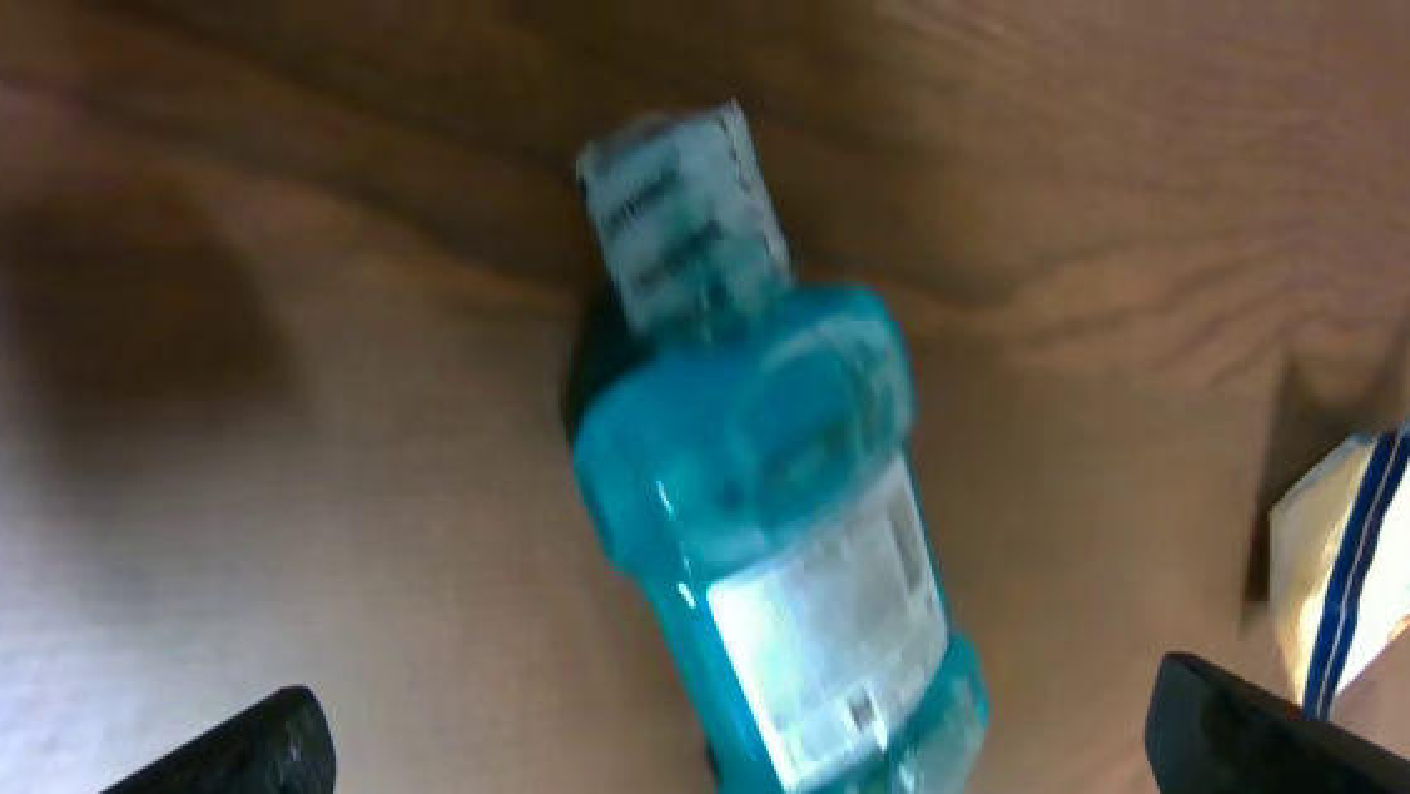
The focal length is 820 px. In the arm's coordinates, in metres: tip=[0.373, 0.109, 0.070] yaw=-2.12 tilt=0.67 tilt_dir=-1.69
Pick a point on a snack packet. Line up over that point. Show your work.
Snack packet: at (1401, 552)
Going straight down, the gripper lands at: (481, 572)
Gap right in the image ≈ 0.368 m
Gap up in the image ≈ -0.047 m (measured parallel to the ground, though from here the point appears above the landing spot)
Image right, in the arm's axes = (cos(yaw), sin(yaw)) = (cos(-2.12), sin(-2.12)) = (-0.522, -0.853)
Image up, in the arm's axes = (-sin(yaw), cos(yaw)) = (0.853, -0.522)
Move = gap right · image right + gap up · image up = 0.368 · (-0.522, -0.853) + (-0.047) · (0.853, -0.522) = (-0.232, -0.289) m
Goal = tip + move = (0.373, 0.109) + (-0.232, -0.289) = (0.141, -0.180) m
Distance to move = √((-0.232)² + (-0.289)²) = 0.371 m
Lined up before the move (within 0.02 m)? 0.371 ≥ 0.02, so no
